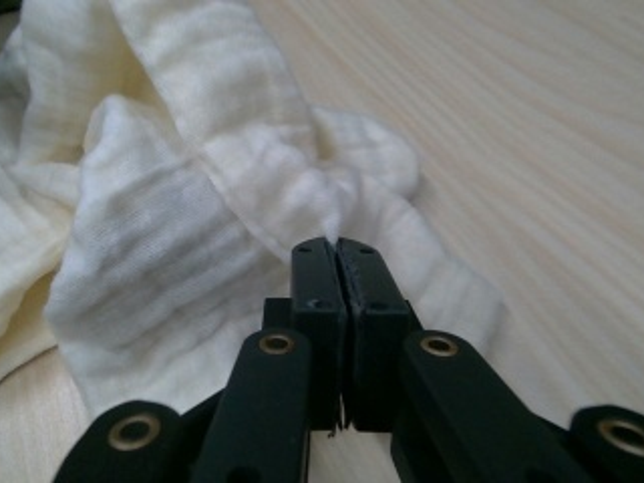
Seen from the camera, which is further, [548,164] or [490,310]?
[548,164]

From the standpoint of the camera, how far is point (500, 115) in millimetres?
187

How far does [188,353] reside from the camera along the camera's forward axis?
0.097m

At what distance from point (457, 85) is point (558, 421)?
5.54 inches

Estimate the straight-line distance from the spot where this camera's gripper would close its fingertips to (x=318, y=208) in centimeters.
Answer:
1.6

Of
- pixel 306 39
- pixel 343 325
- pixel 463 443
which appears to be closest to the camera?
pixel 463 443

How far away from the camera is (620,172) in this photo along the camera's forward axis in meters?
0.171

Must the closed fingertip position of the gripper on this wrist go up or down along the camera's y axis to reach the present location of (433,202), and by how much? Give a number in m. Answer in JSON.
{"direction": "up", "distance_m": 0.021}

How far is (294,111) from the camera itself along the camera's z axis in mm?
113

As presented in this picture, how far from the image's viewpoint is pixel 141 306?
89 millimetres

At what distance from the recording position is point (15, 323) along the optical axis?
4.67 inches

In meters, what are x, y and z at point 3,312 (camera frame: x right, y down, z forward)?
(-0.076, 0.017, 0.097)

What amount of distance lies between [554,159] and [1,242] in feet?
0.607

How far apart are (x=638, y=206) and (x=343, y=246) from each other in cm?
12.6

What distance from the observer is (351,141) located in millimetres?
149

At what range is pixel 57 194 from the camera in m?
0.102

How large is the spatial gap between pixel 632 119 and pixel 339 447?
0.173 metres

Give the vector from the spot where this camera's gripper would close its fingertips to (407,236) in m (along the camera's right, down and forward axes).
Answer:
(0.024, -0.008, 0.012)

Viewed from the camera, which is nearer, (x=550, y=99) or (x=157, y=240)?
(x=157, y=240)

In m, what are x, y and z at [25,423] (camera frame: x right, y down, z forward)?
(-0.087, 0.053, 0.120)

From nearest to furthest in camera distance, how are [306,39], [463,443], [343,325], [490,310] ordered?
[463,443] → [343,325] → [490,310] → [306,39]

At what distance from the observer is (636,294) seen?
0.143m

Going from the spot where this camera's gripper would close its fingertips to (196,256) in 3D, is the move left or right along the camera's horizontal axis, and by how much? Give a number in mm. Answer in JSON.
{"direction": "left", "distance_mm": 27}

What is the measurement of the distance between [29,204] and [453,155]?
14.6 cm

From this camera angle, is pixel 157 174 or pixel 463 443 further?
pixel 157 174

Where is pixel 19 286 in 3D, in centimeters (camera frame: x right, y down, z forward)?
(-7.1, 1.1, 9.7)

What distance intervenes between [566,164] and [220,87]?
0.456 ft
